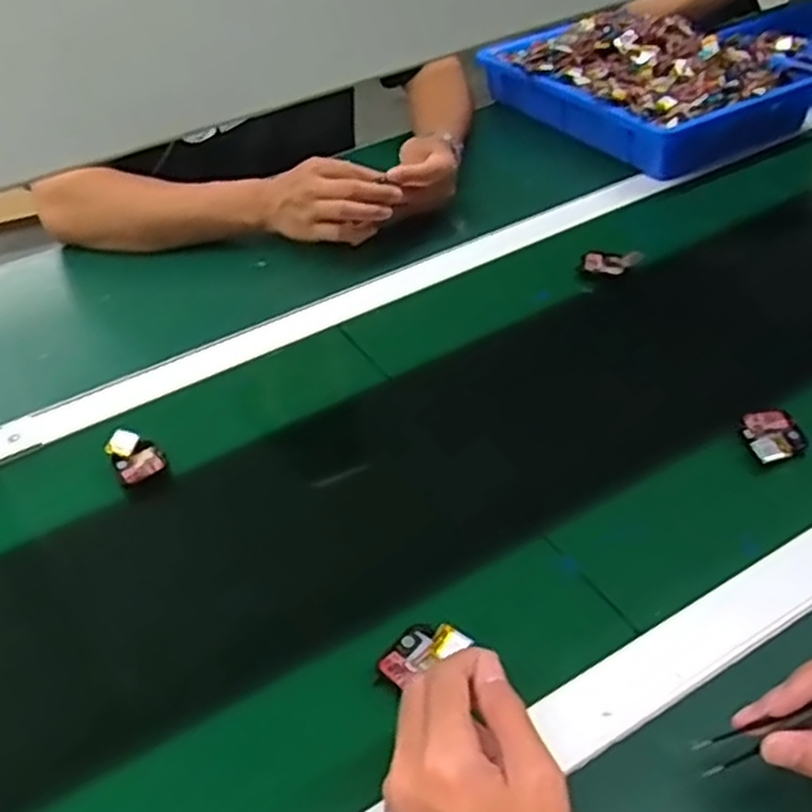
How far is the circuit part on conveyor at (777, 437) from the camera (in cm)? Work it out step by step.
Edge pixels: (762, 410), (784, 461)
Actual span ≈ 4.0 cm
Span in pixels = √((784 − 762)² + (461 − 410)²) = 56 px
Focal length ≈ 820 px
Distance from the camera = focal length × actual span ÷ span in pixels = 820 × 4.0 ÷ 56 = 58.6 cm
